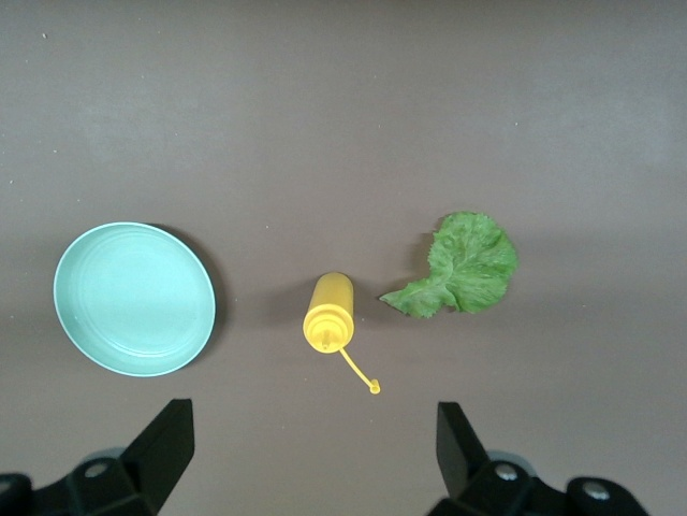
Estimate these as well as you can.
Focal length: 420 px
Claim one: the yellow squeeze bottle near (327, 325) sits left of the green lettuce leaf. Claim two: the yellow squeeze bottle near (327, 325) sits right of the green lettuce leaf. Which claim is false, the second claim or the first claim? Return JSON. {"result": "the second claim"}
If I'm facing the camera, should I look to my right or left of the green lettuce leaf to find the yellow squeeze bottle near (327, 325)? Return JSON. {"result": "right"}
